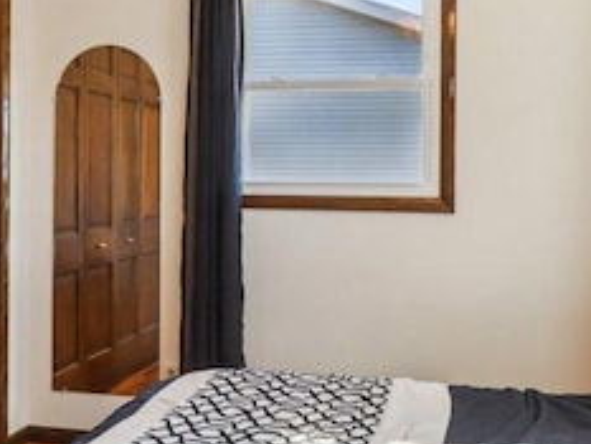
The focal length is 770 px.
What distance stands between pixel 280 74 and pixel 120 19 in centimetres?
77

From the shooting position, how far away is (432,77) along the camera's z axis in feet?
10.3

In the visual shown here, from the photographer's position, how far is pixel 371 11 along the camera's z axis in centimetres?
321

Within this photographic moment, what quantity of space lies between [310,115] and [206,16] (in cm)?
61

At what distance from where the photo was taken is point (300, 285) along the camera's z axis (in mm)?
3335

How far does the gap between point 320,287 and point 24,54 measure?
67.0 inches

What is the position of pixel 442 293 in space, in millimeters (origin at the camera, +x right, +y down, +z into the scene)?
(603, 279, 3181)

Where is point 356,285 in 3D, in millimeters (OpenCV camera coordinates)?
(258, 254, 3271)

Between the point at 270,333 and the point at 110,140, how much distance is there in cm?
123

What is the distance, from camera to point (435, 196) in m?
3.18

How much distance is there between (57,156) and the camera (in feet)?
11.7

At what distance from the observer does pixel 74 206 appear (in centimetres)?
369

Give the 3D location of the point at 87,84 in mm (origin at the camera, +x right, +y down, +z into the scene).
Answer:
(-971, -651, 3603)

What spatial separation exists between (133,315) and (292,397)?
2.00 meters

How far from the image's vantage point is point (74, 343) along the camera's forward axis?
375 centimetres

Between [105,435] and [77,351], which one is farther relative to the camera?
[77,351]

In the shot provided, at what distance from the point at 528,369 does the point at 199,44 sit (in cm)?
189

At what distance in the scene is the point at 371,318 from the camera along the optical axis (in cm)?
327

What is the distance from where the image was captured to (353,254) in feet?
10.7
